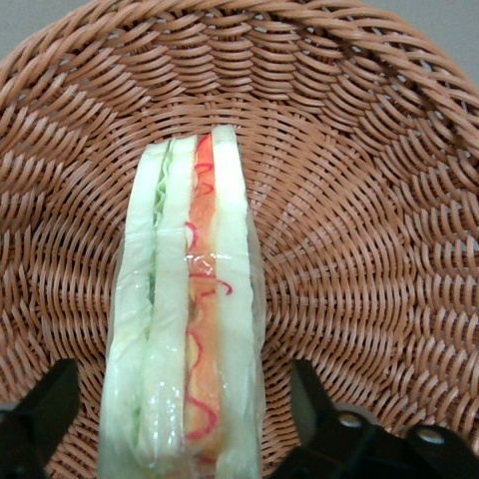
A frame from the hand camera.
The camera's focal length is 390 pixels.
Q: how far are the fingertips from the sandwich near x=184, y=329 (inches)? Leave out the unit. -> 2.0
